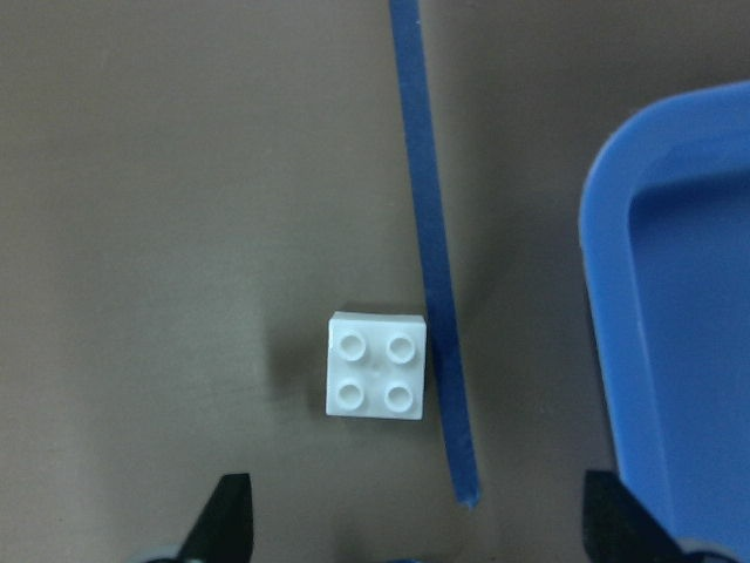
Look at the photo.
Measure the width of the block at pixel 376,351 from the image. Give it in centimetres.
3.1 cm
